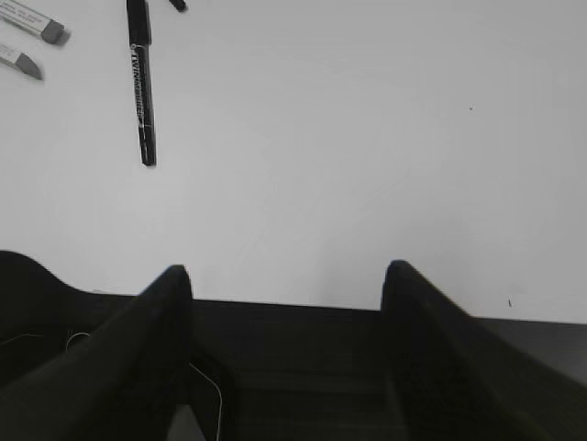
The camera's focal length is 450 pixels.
With respect to the pen @ column 139, row 36, is the marker @ column 11, row 57 on the right or the left as seen in the photo?
Left.

If the gripper has to get away from the marker @ column 11, row 57, which way should it move vertically in the image, down or up?
Down.

robot gripper, reach the pen @ column 139, row 36: which vertical image direction?
Up.

